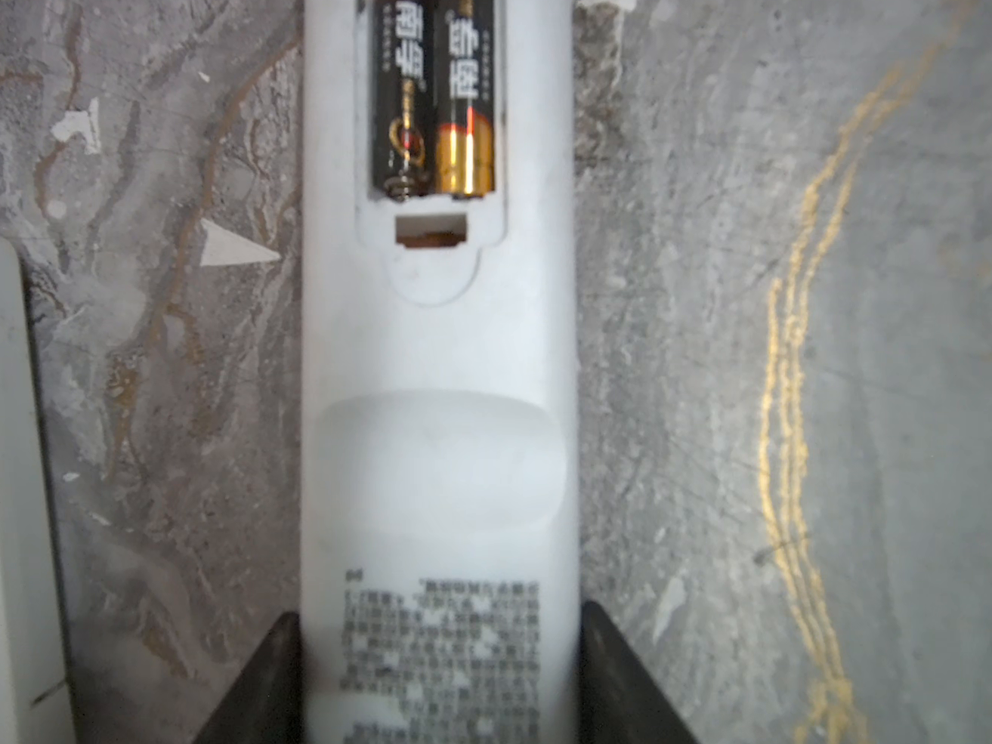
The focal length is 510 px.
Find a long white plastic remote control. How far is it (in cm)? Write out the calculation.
Position in the image: (439, 365)
Endpoints: (302, 333), (574, 333)
Size in the image = 574 - 302 = 272 px
Actual size ≈ 4.6 cm
Depth = focal length * actual size / size in the image = 510 * 4.6 / 272 = 8.6 cm
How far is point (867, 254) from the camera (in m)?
0.09
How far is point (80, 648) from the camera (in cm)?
11.4
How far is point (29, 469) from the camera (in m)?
0.11
